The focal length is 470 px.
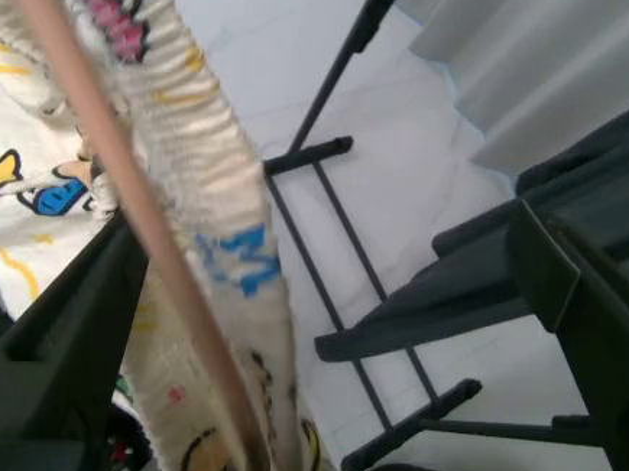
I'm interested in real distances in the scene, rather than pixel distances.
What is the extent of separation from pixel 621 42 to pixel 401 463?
105.5 cm

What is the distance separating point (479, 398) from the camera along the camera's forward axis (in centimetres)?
121.4

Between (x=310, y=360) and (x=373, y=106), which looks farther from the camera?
(x=373, y=106)

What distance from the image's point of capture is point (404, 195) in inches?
52.49

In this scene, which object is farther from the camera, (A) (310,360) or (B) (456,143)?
(B) (456,143)

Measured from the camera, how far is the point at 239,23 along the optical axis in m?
1.34

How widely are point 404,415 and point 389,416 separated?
3.9 cm

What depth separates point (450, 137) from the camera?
4.773 feet

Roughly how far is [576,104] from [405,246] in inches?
21.44

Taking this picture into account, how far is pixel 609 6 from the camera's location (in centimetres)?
104.3

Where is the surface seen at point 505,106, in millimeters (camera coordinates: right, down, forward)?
(563, -383, 1384)

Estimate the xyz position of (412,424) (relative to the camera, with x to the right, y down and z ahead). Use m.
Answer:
(0.230, 0.443, 1.104)

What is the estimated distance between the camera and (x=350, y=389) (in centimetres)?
110.5

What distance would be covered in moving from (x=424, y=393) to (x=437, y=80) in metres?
0.97

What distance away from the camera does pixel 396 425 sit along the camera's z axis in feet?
3.64

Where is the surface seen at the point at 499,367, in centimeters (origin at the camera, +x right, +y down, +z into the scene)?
(49.4, 35.4, 126.1)

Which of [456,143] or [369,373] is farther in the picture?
[456,143]

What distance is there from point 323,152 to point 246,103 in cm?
25.0

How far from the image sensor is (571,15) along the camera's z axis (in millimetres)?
1108

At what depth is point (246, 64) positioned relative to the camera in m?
1.30

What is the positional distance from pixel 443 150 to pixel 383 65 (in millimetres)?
328
